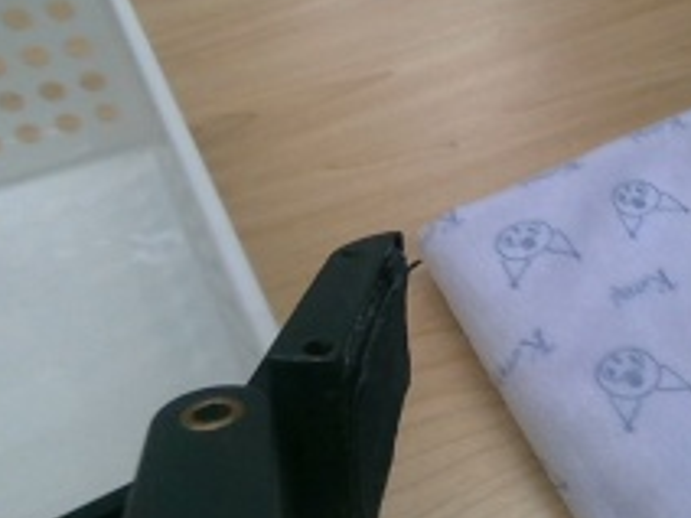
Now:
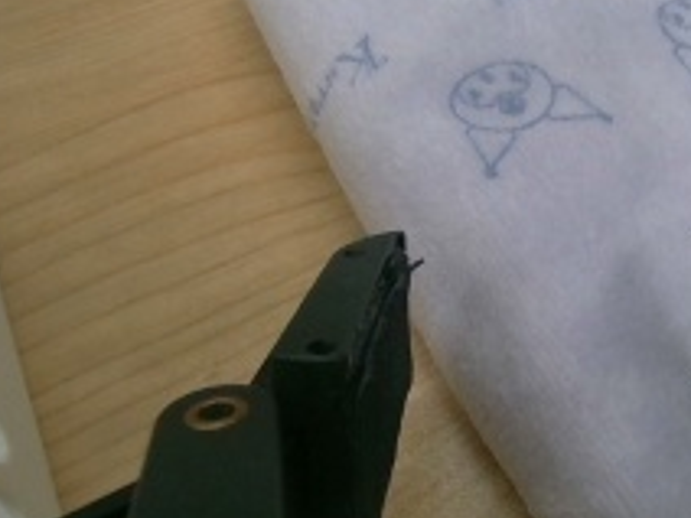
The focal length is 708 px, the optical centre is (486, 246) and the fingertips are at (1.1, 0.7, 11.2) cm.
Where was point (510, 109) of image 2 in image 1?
[633, 382]
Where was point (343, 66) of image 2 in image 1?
[525, 349]
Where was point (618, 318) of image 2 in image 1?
out of view
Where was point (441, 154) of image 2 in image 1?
[595, 413]
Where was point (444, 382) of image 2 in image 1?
out of view
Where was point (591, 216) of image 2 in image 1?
out of view
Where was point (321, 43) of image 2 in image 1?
[507, 332]
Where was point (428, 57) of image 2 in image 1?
[579, 344]
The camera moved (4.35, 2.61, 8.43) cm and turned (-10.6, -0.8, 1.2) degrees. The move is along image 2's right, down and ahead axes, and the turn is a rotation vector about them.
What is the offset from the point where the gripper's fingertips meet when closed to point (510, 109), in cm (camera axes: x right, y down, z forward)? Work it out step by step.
In image 1: (633, 382)
Lens distortion: small
Corrected for the turn = (633, 382) rotated by (10.6, 0.8, -1.2) degrees = (642, 246)
Parallax in y = 246 - 109 = 137 px
Pixels from centre = 246 - 246 = 0 px
Depth = (focal length * move down - pixels from centre * move ahead) / parallax = (708 * 2.61 - 0 * 8.43) / 137 = (1847.88 - 0) / 137 = 1847.88 / 137 = 13.5 cm
Right of the camera = (x - centre x) * depth / focal length = (510 - 486) * 13.5 / 708 = 0.5 cm
Down from the camera = (y - centre y) * depth / focal length = (109 - 246) * 13.5 / 708 = -2.6 cm
From the fingertips = (right, down, depth) - fingertips = (0.5, -2.6, 13.5) - (1.1, 0.7, 11.2) = (-0.6, -3.3, 2.3) cm
If I closed now, would that point be between the fingertips? no
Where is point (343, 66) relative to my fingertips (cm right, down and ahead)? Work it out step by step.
In image 1: (525, 349)
Lens distortion: small
Corrected for the turn = (525, 349) rotated by (10.6, 0.8, -1.2) degrees = (535, 216)
Parallax in x = 535 - 343 = 192 px
Pixels from centre = 535 - 486 = 49 px
Depth = (focal length * move right - pixels from centre * move ahead) / parallax = (708 * 4.35 - 49 * 8.43) / 192 = (3079.8 - 413.07) / 192 = 2666.73 / 192 = 13.9 cm
Right of the camera = (x - centre x) * depth / focal length = (343 - 486) * 13.9 / 708 = -2.8 cm
Down from the camera = (y - centre y) * depth / focal length = (66 - 246) * 13.9 / 708 = -3.5 cm
From the fingertips = (right, down, depth) - fingertips = (-2.8, -3.5, 13.9) - (1.1, 0.7, 11.2) = (-3.9, -4.2, 2.7) cm
If I closed now, would that point be between the fingertips? no
